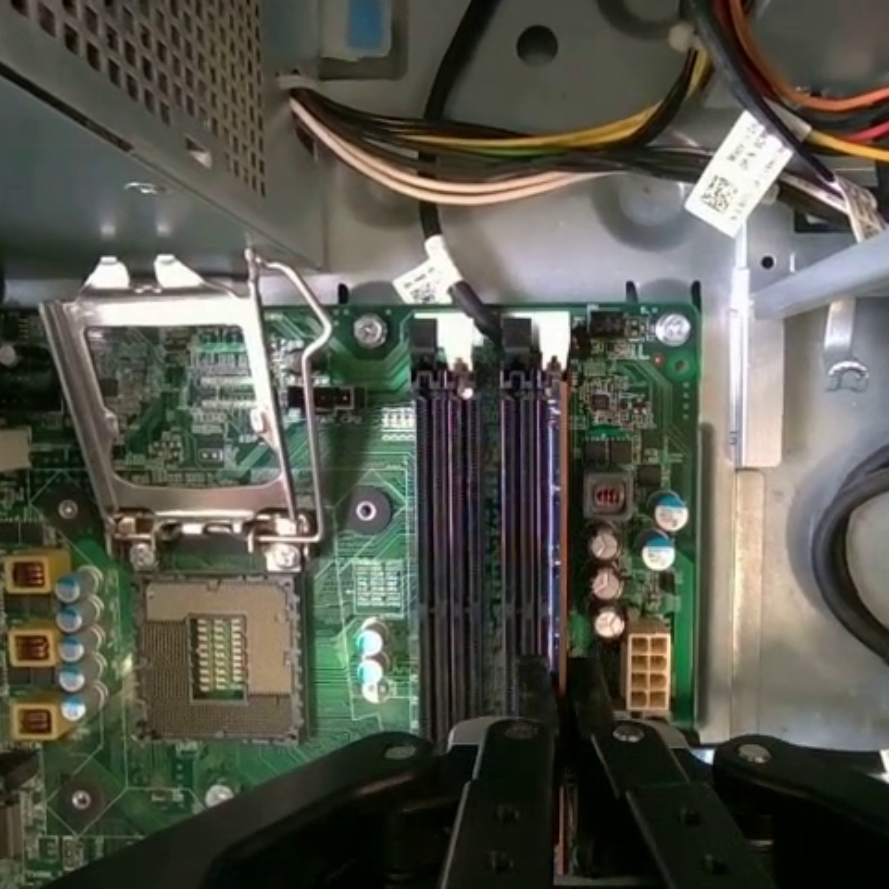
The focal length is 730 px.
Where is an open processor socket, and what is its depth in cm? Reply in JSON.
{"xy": [221, 651], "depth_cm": 18.0}
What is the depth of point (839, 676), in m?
0.192
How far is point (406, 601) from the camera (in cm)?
17.9
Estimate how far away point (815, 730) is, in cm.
19.4
